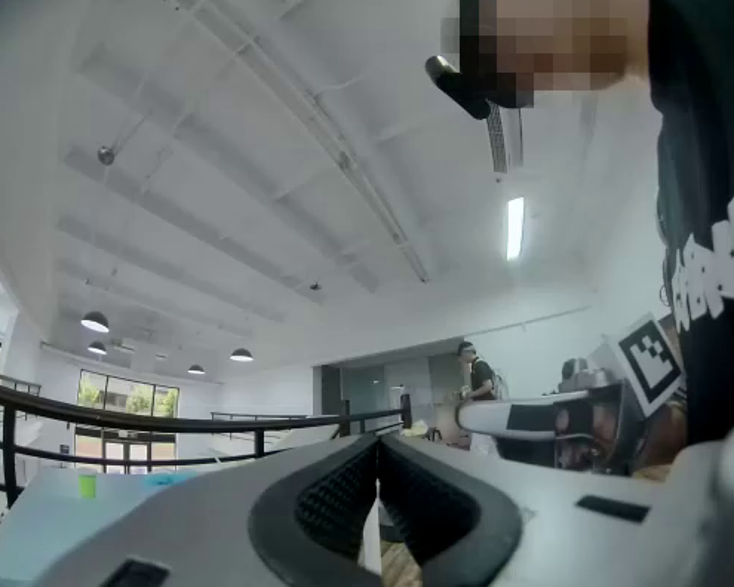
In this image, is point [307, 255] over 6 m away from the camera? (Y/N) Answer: N
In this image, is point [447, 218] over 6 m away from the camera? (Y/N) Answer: N
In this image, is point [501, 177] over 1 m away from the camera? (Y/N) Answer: Y
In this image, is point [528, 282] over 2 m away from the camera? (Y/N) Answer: Y
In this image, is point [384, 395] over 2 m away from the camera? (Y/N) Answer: Y
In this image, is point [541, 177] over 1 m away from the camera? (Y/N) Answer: Y
